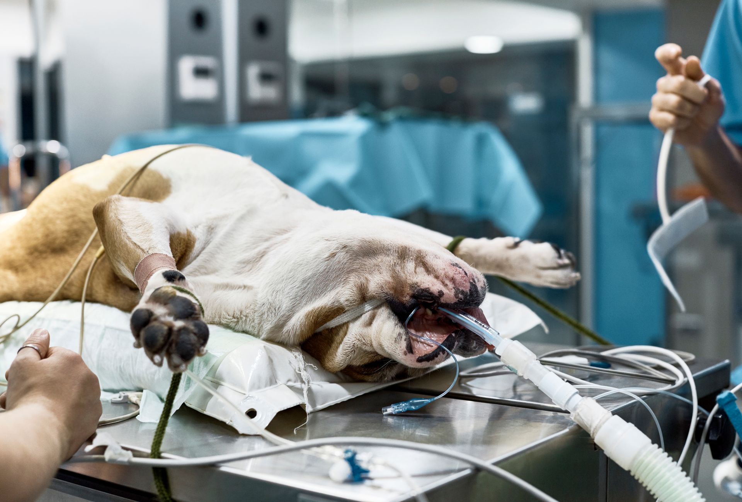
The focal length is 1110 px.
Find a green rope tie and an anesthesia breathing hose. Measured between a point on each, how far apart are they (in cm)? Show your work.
Green rope tie: pixel (164, 422), depth ≈ 123.5 cm
Anesthesia breathing hose: pixel (593, 419), depth ≈ 122.9 cm
Offset across the image ≈ 47.5 cm
Depth offset = 123.5 − 122.9 = 0.6 cm
Total distance = √(offset across the image² + depth offset²) = √(47.5² + 0.6²) = 47.5 cm
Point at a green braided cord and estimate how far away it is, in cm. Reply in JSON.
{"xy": [542, 303], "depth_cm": 165.5}
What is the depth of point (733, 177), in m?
1.95
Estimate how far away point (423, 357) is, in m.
1.38
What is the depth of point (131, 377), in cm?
143.7
